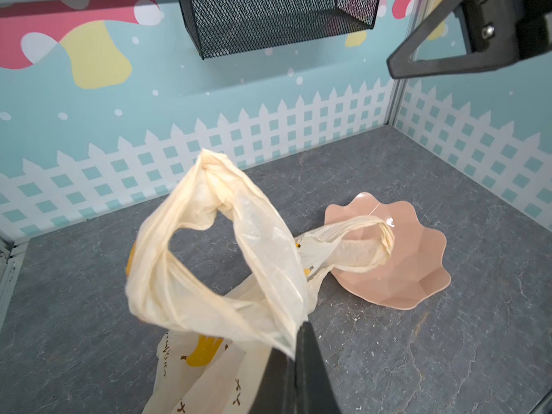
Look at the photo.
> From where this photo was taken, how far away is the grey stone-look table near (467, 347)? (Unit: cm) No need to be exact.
38
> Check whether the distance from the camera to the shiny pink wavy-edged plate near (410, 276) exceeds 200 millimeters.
yes
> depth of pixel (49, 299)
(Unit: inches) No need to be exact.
20
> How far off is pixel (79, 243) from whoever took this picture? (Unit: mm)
591
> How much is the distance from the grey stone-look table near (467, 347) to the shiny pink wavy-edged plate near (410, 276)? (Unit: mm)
129
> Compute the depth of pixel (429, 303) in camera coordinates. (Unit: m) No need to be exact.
0.43
